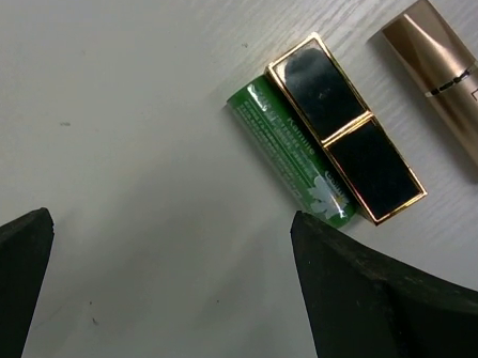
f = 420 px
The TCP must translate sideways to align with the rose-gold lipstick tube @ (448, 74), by 10.3 cm right.
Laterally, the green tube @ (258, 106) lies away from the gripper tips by 3.4 cm right.
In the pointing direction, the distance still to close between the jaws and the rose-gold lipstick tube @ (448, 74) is 4.3 cm.
